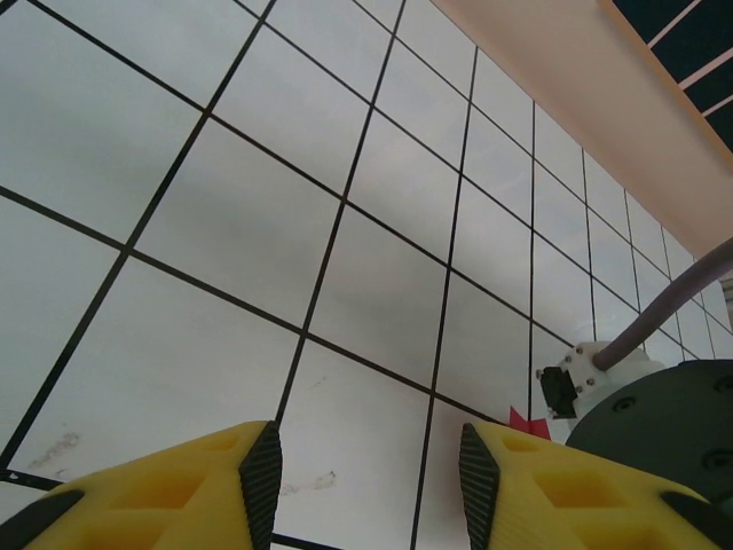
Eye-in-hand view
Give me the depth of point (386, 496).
about 25.2 centimetres
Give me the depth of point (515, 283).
about 39.4 centimetres
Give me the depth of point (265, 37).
about 31.2 centimetres
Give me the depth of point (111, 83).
about 23.5 centimetres
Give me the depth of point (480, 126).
about 44.5 centimetres
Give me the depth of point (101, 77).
about 23.3 centimetres
